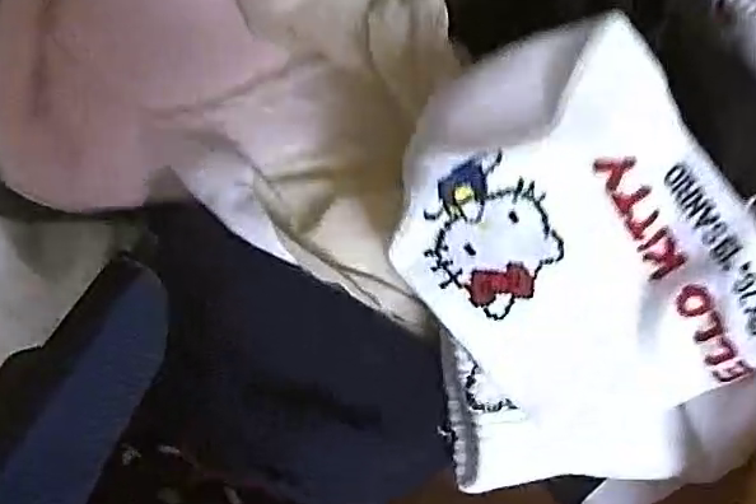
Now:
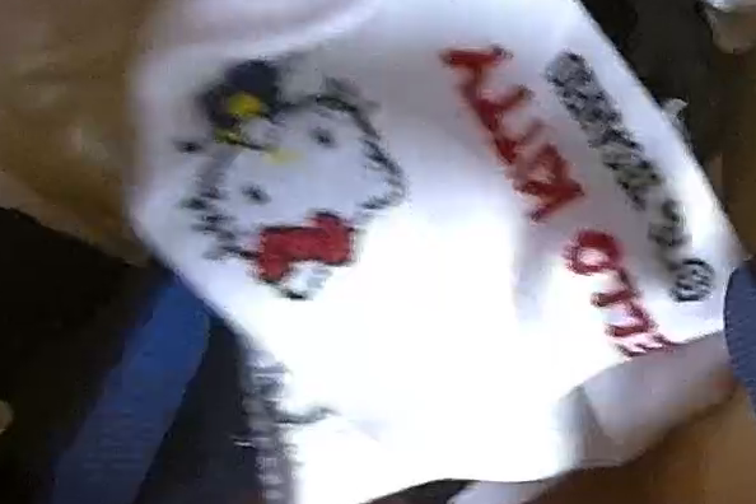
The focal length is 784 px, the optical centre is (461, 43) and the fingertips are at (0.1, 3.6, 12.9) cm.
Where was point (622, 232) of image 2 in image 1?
[714, 287]
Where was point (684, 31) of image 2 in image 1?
out of view
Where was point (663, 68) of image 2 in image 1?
[744, 175]
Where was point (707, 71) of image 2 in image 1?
out of view
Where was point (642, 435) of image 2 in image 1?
[730, 454]
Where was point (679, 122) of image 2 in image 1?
[755, 209]
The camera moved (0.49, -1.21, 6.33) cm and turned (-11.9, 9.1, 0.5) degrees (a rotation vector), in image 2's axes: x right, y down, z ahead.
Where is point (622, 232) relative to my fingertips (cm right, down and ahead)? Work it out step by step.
In image 1: (714, 287)
Lens distortion: too large to triangulate
Depth ≈ 13.0 cm
Right of the camera = (x - centre x) · depth / focal length = (622 - 461) · 13.0 / 784 = 2.7 cm
Down from the camera = (y - centre y) · depth / focal length = (232 - 43) · 13.0 / 784 = 3.1 cm
Offset = (right, down, depth) - fingertips = (2.7, 3.1, 13.0) - (0.1, 3.6, 12.9) = (2.6, -0.5, 0.1) cm
Would the fingertips close on that exact spot? maybe
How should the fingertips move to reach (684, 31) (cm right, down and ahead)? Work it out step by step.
In image 1: out of view, so can't triangulate
Depth ≈ 13.7 cm
Right of the camera = (x - centre x) · depth / focal length = (684 - 461) · 13.7 / 784 = 3.9 cm
Down from the camera = (y - centre y) · depth / focal length = (31 - 43) · 13.7 / 784 = -0.2 cm
Offset = (right, down, depth) - fingertips = (3.9, -0.2, 13.7) - (0.1, 3.6, 12.9) = (3.8, -3.8, 0.8) cm
Would the fingertips close on that exact spot? no
